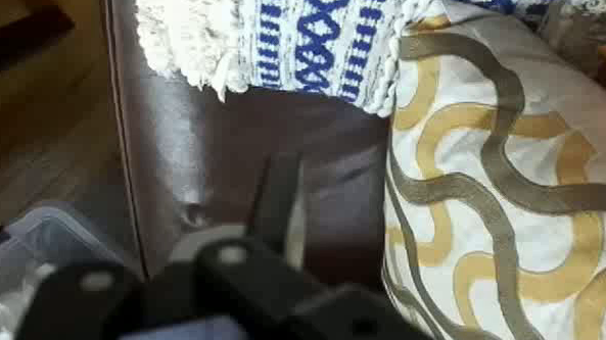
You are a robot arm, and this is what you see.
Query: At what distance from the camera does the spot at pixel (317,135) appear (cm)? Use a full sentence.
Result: Along the camera's viewing axis, the spot at pixel (317,135) is 81.4 cm out.
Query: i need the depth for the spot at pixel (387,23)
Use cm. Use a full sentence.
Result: The spot at pixel (387,23) appears at a camera distance of 60.8 cm.
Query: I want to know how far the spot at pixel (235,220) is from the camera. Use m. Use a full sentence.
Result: From the viewpoint of this photo, the spot at pixel (235,220) is 0.894 m away.
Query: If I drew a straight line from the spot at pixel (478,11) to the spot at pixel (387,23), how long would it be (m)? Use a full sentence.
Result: The direct distance between the spot at pixel (478,11) and the spot at pixel (387,23) works out to 0.075 m.
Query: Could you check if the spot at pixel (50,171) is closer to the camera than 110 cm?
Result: no
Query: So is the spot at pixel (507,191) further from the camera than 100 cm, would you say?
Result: no
